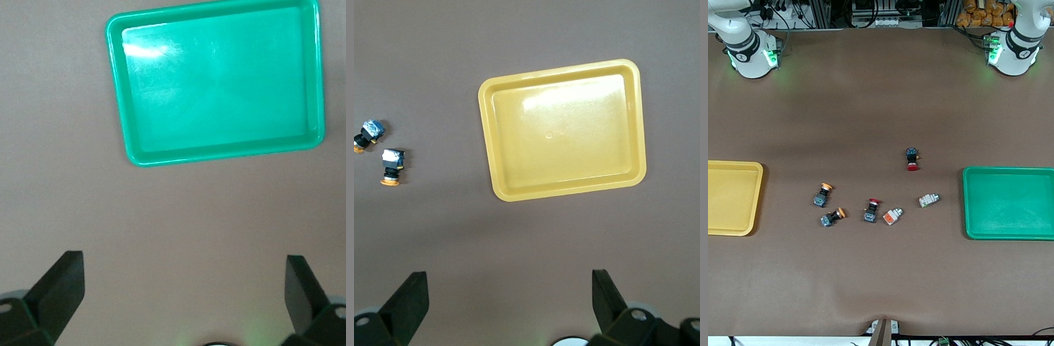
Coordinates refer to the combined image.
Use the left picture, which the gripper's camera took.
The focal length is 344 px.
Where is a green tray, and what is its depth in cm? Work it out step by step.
Pixel: (213, 6)
Edge pixels: (116, 94), (322, 67)
Apparent size = √((322 - 116)² + (94 - 67)²) = 208 px
Real size ≈ 33.9 cm
Depth = focal length × real size / apparent size = 344 × 33.9 / 208 = 56.1 cm
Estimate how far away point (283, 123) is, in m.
0.59
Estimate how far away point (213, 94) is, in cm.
58.4
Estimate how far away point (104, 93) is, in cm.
58.7
